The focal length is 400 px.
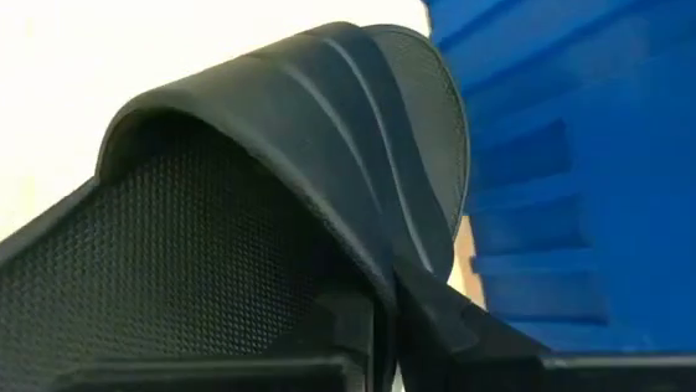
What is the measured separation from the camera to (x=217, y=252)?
0.12m

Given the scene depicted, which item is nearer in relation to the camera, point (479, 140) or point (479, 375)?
point (479, 375)

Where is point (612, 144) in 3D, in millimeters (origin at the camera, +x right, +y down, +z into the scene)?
(101, -20, 153)

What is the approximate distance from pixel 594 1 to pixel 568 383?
0.17 metres

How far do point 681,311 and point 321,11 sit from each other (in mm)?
191

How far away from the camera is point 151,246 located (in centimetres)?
11.0

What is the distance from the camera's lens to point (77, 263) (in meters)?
0.10

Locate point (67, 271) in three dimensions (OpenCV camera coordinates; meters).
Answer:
(-0.069, 0.019, 0.099)

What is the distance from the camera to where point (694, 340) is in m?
0.14

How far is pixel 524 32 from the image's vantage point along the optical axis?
0.18 metres

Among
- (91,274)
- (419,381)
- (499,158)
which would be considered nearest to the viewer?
(419,381)

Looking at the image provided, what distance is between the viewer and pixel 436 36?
0.751 feet

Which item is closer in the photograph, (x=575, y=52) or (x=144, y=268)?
(x=144, y=268)

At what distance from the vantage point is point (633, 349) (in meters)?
0.15

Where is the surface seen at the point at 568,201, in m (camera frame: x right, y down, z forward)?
(0.092, 0.002, 0.168)

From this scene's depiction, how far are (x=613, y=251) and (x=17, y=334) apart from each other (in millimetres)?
189

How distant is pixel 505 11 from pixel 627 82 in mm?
70

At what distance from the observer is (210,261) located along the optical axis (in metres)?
0.12

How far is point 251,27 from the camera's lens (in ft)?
0.56

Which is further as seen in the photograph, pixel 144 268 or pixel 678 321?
pixel 678 321

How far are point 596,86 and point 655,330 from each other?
9.4cm

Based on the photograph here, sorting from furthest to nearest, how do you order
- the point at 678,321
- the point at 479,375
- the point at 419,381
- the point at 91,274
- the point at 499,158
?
the point at 499,158 → the point at 678,321 → the point at 91,274 → the point at 419,381 → the point at 479,375
